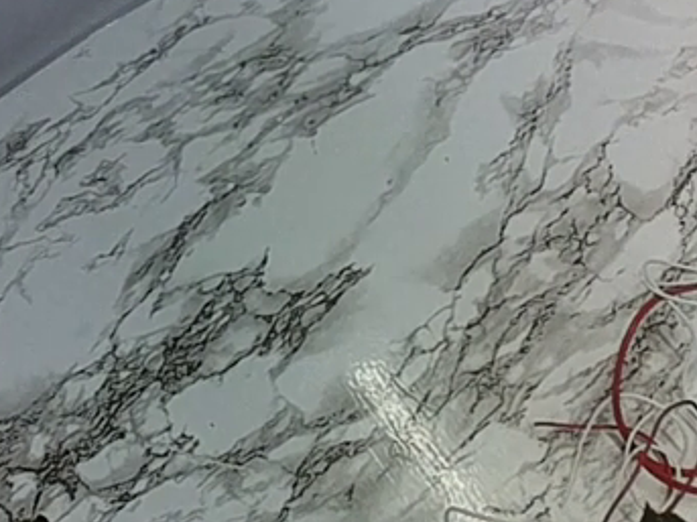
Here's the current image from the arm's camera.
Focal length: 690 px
Need depth of the spot at (x=557, y=305) from the camera. A rough figure will do.
Answer: Depth: 32 cm.
Need depth of the spot at (x=576, y=232) from the camera. A rough figure will do.
Answer: Depth: 34 cm.
Need depth of the spot at (x=460, y=431) from the camera. A rough figure will do.
Answer: Depth: 30 cm.
